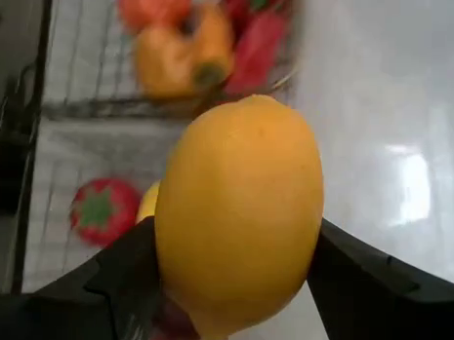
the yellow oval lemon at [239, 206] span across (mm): 47
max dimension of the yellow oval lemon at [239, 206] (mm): 68
